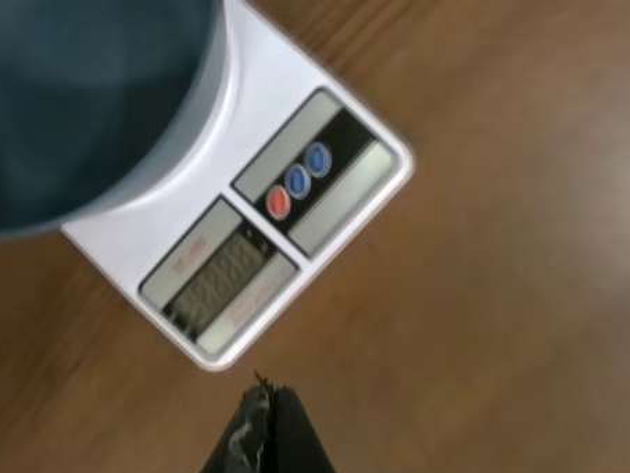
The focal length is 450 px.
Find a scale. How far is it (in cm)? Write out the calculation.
Position in the image: (293, 164)
Edge pixels: (124, 294), (331, 75)
Size in the image = √((331 − 124)² + (294 − 75)²) = 301 px
Actual size ≈ 15.3 cm
Distance = focal length × actual size / size in the image = 450 × 15.3 / 301 = 22.9 cm
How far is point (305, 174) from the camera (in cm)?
22.3
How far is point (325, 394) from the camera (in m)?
0.241
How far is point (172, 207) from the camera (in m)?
0.230
